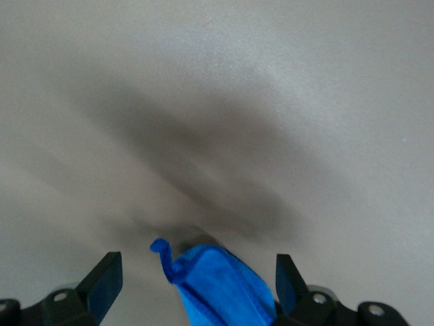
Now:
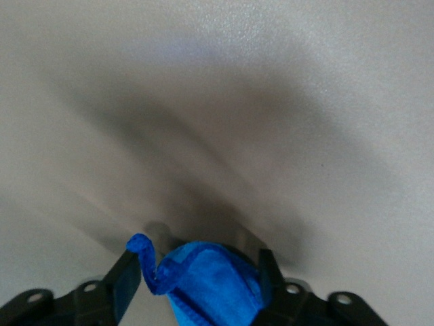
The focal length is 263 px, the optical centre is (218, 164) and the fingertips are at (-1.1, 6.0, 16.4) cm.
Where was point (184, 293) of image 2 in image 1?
[192, 287]
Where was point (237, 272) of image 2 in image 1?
[235, 271]
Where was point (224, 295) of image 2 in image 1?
[223, 288]
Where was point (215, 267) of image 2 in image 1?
[216, 265]
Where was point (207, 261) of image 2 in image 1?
[209, 260]
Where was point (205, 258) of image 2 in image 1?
[208, 258]
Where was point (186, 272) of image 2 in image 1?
[194, 269]
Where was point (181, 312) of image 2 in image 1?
[189, 303]
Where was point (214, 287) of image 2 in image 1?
[215, 282]
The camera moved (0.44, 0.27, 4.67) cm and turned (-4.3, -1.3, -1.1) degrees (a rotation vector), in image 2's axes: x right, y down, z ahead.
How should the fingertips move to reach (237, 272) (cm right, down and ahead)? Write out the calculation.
Match in image 1: (235, 271)
Lens distortion: small
With the camera's turn undone = (235, 271) rotated by (4.3, 1.3, 1.1) degrees = (239, 249)
Disparity in y = 249 − 272 = -23 px
Pixels from centre = 249 − 164 = 85 px
Depth = (focal length × move down − pixels from centre × move ahead) ÷ disparity = (263 × 0.27 − 85 × 4.67) ÷ (-23) = (71.01 − 396.95) ÷ (-23) = -325.94 ÷ (-23) = 14.2 cm
Right of the camera = (x − centre x) × depth ÷ focal length = (237 − 218) × 14.2 ÷ 263 = 1.0 cm
Down from the camera = (y − centre y) × depth ÷ focal length = (272 − 164) × 14.2 ÷ 263 = 5.8 cm
Offset = (right, down, depth) − fingertips = (1.0, 5.8, 14.2) − (-1.1, 6.0, 16.4) = (2.1, -0.2, -2.2) cm
Between the fingers? maybe
